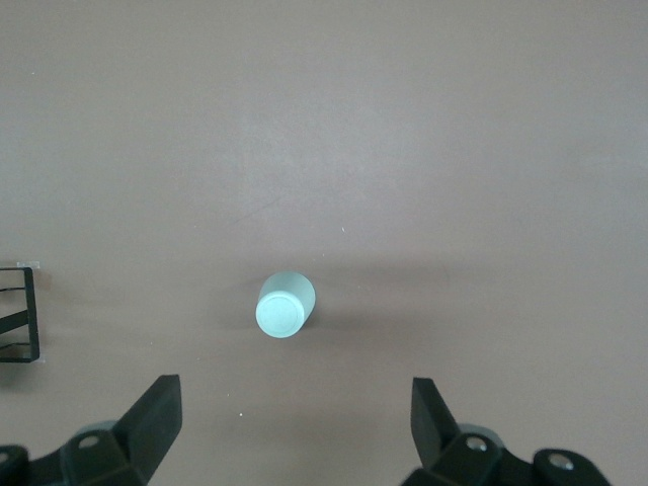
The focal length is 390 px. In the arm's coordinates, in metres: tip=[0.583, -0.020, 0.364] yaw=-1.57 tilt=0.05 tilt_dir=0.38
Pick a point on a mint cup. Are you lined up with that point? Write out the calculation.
Mint cup: at (287, 298)
Going straight down, the gripper lands at: (320, 268)
Offset right in the image ~ -0.037 m
Offset up in the image ~ -0.022 m
Image right, in the arm's axes = (cos(yaw), sin(yaw)) = (cos(-1.57), sin(-1.57)) = (0.001, -1.000)
Image up, in the arm's axes = (-sin(yaw), cos(yaw)) = (1.000, 0.001)
Move = offset right * image right + offset up * image up = -0.037 * (0.001, -1.000) + (-0.022) * (1.000, 0.001) = (-0.022, 0.037) m
Target = tip + move = (0.583, -0.020) + (-0.022, 0.037) = (0.561, 0.017) m
Distance to move = sqrt((-0.022)**2 + 0.037**2) = 0.043 m
Lined up (within 0.02 m)? 0.043 >= 0.02, so no
